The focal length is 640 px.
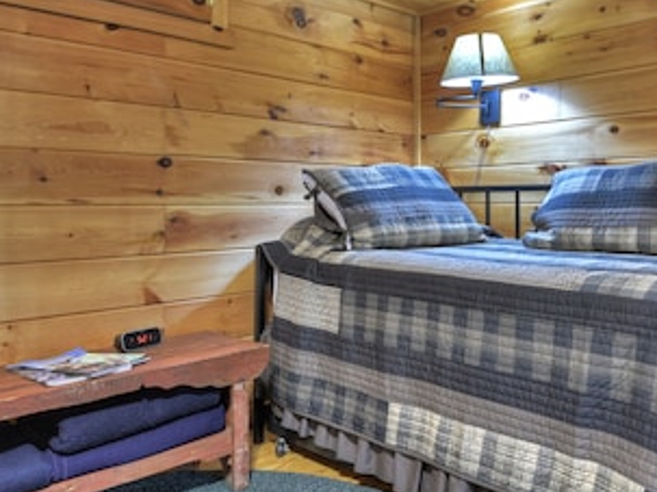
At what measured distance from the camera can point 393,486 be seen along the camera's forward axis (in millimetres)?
1655

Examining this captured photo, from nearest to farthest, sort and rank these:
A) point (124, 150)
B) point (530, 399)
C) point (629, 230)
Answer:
point (530, 399), point (629, 230), point (124, 150)

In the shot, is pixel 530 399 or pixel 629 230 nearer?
pixel 530 399

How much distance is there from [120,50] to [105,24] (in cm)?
8

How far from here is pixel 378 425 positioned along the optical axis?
1669mm

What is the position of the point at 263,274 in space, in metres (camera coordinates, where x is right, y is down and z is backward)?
(-0.20, 0.09, -2.17)

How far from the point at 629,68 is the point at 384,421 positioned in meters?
1.47

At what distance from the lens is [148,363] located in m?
1.71

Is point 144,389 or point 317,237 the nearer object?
point 144,389

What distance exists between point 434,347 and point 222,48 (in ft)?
4.26

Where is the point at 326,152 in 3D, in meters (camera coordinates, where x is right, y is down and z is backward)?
(0.00, -0.37, -2.52)

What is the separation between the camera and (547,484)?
1284 millimetres

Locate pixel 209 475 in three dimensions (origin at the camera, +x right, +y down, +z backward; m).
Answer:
(-0.33, 0.65, -1.94)

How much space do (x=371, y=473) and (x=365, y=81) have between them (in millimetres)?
1582

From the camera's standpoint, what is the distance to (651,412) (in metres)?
1.12

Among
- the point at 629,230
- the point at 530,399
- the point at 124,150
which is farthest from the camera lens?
the point at 124,150

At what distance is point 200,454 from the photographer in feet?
5.88

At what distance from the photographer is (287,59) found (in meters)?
2.38

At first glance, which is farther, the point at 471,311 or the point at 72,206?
the point at 72,206

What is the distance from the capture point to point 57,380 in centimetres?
157

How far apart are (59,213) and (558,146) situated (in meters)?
1.70

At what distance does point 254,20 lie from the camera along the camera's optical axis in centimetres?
229

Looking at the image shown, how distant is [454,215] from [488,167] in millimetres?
539
